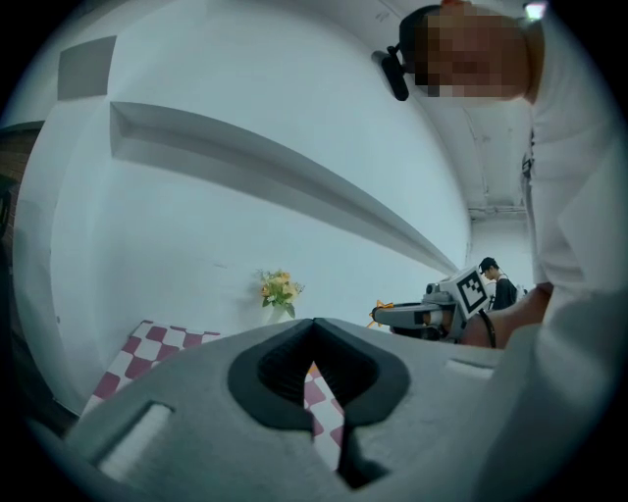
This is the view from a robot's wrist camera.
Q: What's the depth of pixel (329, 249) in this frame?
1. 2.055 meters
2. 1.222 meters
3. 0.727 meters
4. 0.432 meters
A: 3.
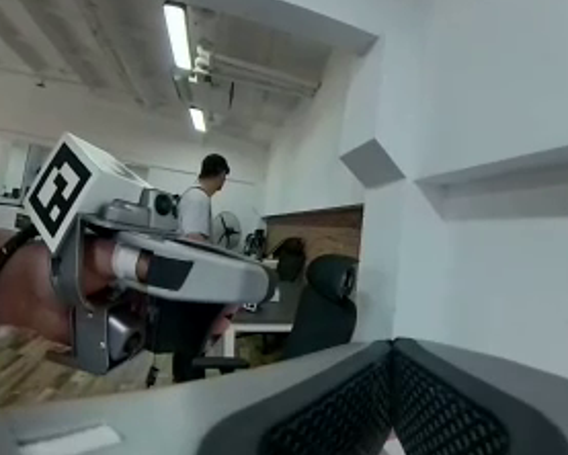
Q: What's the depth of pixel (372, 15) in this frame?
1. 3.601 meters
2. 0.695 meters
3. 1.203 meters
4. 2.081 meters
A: 3.
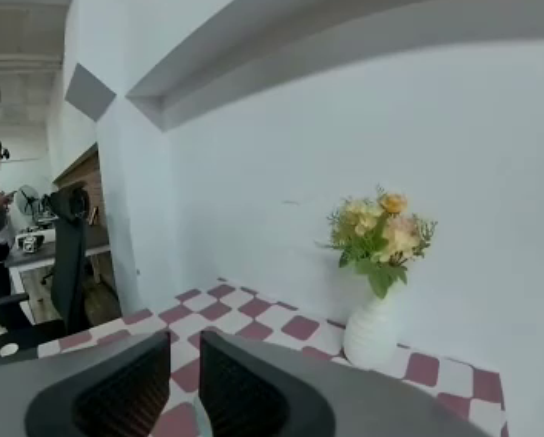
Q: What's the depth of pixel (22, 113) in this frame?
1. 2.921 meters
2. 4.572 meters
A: 1.
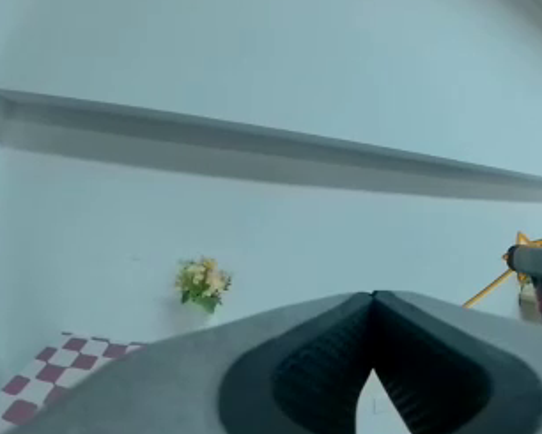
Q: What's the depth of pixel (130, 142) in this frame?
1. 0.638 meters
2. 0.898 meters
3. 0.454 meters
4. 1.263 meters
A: 2.
